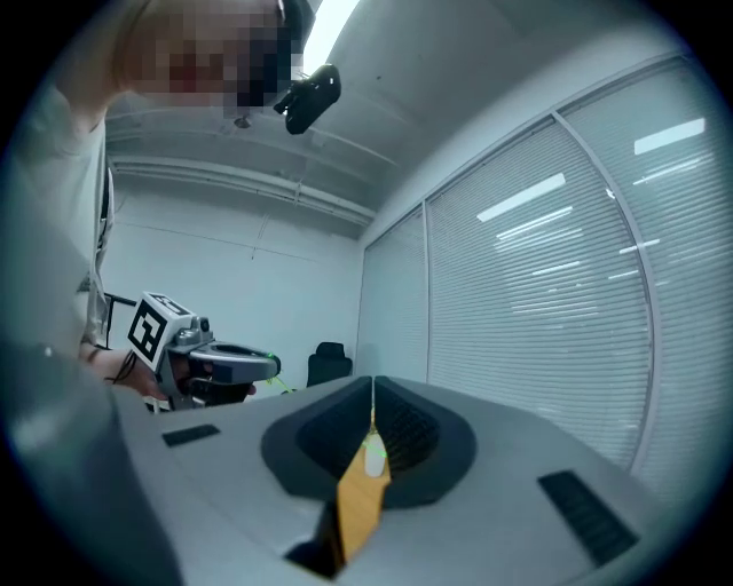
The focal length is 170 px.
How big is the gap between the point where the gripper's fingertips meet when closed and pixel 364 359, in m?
1.760

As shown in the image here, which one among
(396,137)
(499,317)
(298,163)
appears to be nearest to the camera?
(499,317)

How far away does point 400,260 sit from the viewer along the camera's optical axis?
1500 millimetres

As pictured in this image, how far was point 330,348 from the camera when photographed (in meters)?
1.930

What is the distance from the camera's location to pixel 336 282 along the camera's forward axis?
7.291 feet

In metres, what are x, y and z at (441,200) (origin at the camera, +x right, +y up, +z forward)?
(0.541, 0.678, 1.165)

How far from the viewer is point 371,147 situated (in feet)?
6.374

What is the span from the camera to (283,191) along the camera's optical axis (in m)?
1.730

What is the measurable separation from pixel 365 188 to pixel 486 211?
220.4 centimetres

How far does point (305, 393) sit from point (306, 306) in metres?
2.074

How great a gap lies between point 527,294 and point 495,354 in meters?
0.304

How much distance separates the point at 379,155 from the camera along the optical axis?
1.513 metres

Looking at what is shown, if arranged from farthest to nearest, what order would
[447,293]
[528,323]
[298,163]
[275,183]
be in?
[298,163] > [275,183] > [447,293] > [528,323]

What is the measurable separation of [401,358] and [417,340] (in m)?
0.218

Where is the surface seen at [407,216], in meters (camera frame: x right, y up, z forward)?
(0.347, 0.684, 1.511)

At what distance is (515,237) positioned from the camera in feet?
2.174

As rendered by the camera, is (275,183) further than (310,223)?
No

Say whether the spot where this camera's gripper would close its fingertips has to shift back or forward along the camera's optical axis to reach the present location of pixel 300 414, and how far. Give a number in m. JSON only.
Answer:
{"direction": "back", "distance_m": 0.049}

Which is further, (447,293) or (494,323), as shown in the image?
(447,293)

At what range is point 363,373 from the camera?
168.7cm

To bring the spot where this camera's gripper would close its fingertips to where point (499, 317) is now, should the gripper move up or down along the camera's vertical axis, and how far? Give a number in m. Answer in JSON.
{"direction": "down", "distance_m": 0.073}

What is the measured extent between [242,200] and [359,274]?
6.240 ft

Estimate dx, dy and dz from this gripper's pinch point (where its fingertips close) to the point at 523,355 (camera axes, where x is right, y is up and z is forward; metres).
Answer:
(0.648, -0.217, 0.446)

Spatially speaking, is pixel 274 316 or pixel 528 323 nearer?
pixel 528 323

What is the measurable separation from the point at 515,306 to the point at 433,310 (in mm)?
508

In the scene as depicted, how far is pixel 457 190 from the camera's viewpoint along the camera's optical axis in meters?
1.033

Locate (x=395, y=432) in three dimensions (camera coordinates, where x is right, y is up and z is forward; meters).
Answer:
(0.014, -0.076, 0.076)
